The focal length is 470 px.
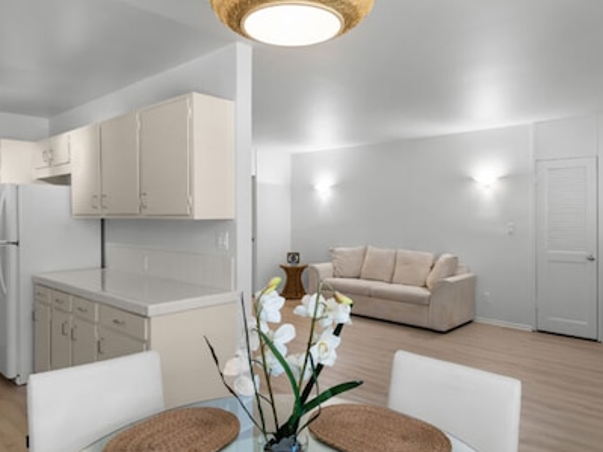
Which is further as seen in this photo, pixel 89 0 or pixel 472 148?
pixel 472 148

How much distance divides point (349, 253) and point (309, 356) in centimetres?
592

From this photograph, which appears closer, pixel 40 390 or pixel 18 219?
pixel 40 390

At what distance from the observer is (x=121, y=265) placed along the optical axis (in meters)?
3.98

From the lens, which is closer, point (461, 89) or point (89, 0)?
point (89, 0)

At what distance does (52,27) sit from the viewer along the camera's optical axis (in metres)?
2.69

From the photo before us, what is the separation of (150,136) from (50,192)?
1354 millimetres

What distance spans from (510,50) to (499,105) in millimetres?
1640

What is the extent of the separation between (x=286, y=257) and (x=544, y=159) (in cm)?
429

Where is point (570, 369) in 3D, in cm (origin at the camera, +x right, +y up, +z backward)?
(242, -130, -424)

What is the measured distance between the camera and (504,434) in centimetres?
147

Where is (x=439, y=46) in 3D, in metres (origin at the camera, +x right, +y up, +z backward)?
(0.89, 1.16, -3.13)

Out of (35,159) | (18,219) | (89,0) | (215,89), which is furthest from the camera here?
(35,159)

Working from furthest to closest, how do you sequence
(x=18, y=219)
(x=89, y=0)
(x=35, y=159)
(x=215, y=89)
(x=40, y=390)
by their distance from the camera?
1. (x=35, y=159)
2. (x=18, y=219)
3. (x=215, y=89)
4. (x=89, y=0)
5. (x=40, y=390)

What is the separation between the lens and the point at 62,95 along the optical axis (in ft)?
13.4

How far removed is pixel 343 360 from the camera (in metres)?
4.45

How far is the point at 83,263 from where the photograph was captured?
4.03 meters

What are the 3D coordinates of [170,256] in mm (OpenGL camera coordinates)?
(-989, -230, -3452)

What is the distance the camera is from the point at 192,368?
2714mm

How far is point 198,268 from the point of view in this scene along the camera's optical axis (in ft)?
10.5

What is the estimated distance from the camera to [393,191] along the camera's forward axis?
6.91 metres

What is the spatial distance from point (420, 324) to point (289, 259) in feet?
8.89

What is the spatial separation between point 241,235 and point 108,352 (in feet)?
3.67
